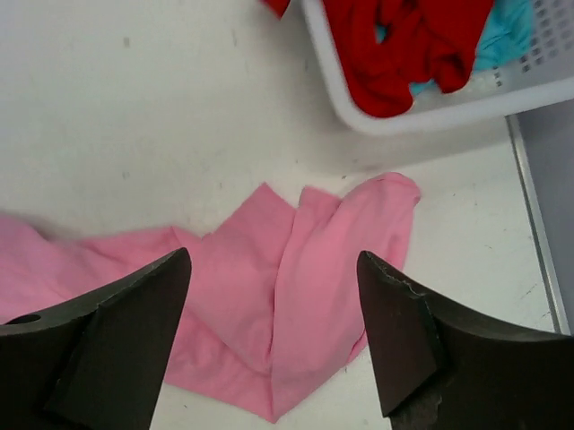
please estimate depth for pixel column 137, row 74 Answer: Roughly 14.4 inches.
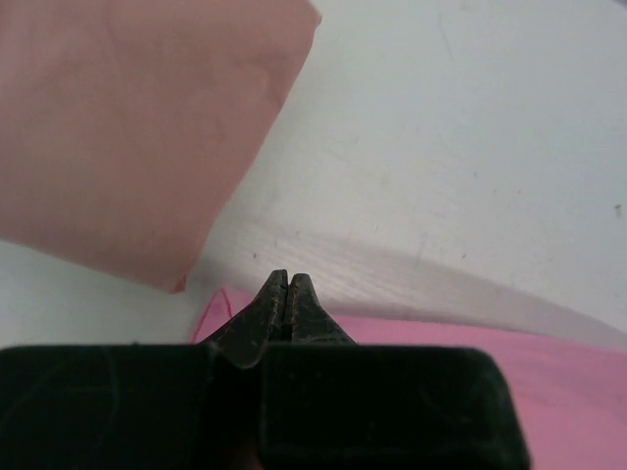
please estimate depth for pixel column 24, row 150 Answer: Roughly 6.7 inches.
